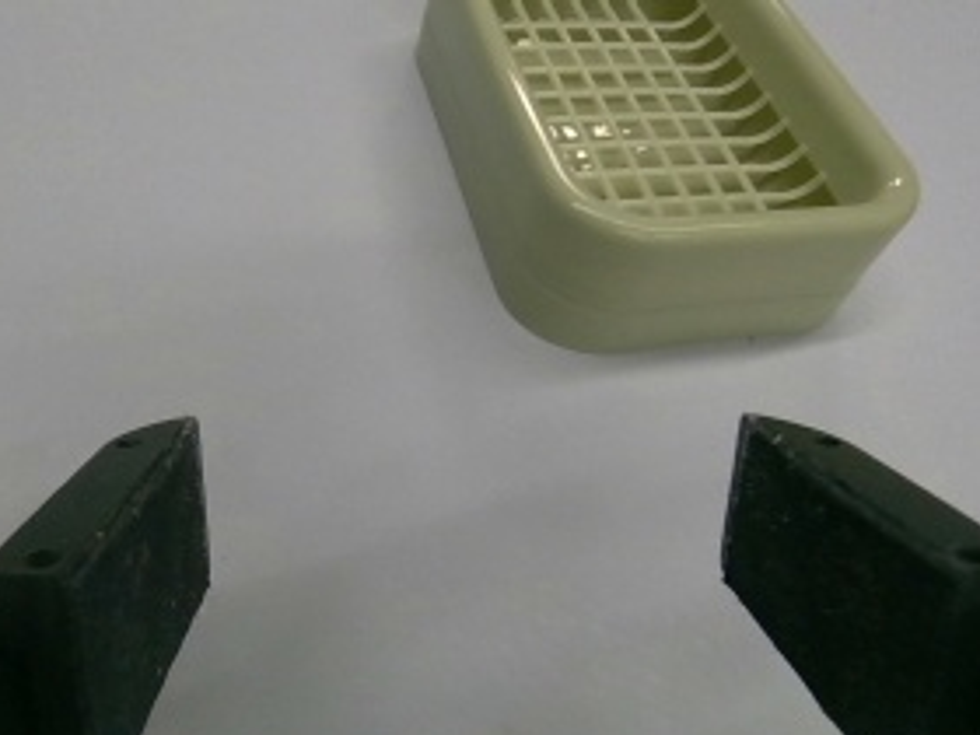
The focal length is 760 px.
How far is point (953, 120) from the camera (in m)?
0.226
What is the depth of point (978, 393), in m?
0.171
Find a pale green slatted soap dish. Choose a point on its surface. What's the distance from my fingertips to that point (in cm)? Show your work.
Where the fingertips would meet: pixel (453, 470), depth ≈ 11.4 cm
Pale green slatted soap dish: pixel (691, 183), depth ≈ 17.7 cm
Forward = object depth − fingertip depth = 17.7 − 11.4 = 6.3 cm
Right of the fingertips ≈ 6.1 cm
Down from the fingertips ≈ -6.3 cm
Distance = √(forward² + right² + down²) = √(6.3² + 6.1² + (-6.3)²) = 10.8 cm
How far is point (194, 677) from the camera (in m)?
0.123
